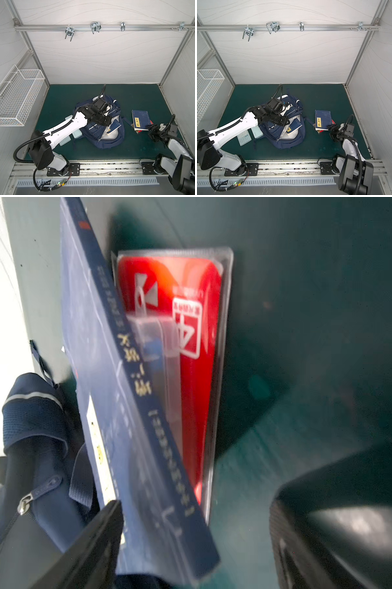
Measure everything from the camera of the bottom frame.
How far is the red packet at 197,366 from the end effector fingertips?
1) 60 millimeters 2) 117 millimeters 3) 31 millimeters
1) 60 millimeters
